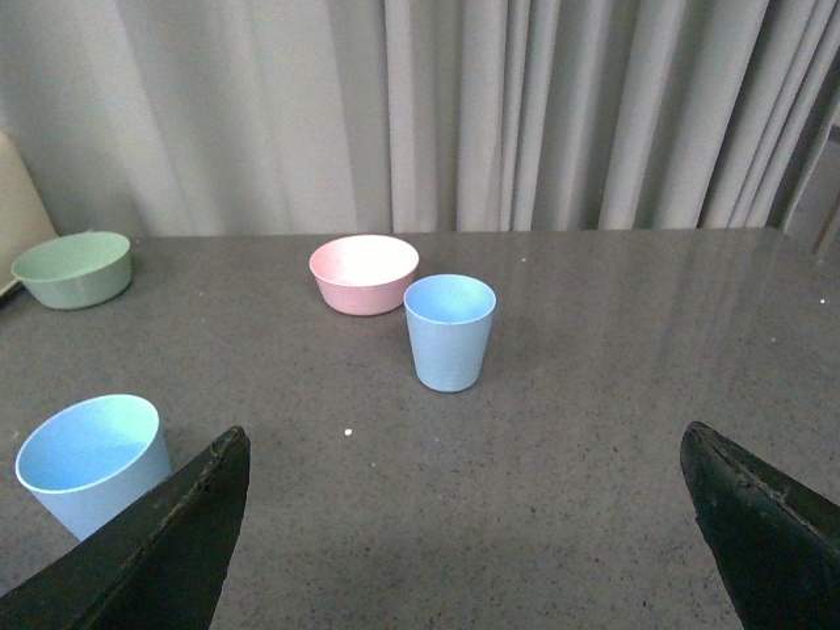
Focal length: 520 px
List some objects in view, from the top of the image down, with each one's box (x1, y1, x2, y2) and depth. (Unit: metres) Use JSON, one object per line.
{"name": "gray curtain", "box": [0, 0, 840, 235], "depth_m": 0.631}
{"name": "green bowl", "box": [12, 232, 131, 310], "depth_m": 0.627}
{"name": "pink bowl", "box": [310, 235, 419, 315], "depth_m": 0.619}
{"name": "light blue cup", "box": [404, 274, 496, 392], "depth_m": 0.473}
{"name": "light blue cup", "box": [16, 395, 171, 541], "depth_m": 0.339}

